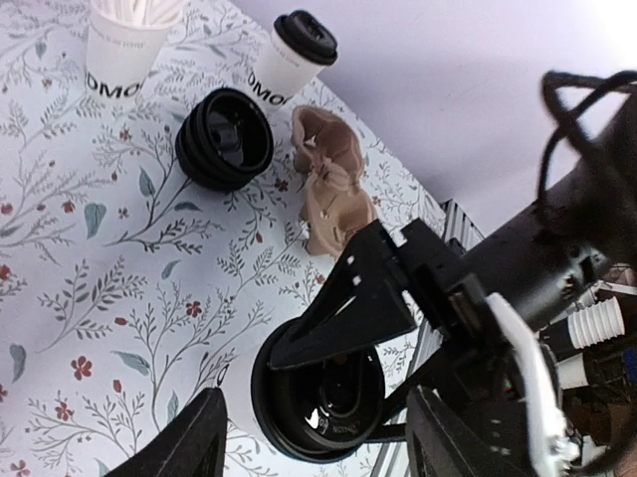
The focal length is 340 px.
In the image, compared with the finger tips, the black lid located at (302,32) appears higher.
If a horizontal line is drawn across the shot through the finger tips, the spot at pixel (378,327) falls above it.
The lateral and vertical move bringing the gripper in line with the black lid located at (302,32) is 0.7 inches to the left and 5.8 inches up.
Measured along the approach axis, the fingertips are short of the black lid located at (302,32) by 13.3 inches.
